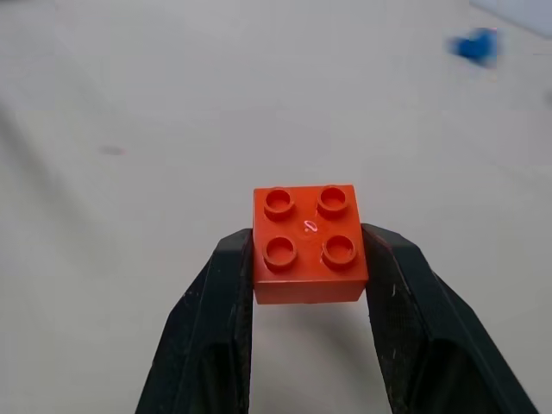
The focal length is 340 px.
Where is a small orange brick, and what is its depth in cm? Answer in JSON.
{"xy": [308, 245], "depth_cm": 8.9}
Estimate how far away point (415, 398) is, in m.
0.065
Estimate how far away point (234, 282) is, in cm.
6.9
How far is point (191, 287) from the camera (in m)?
0.071
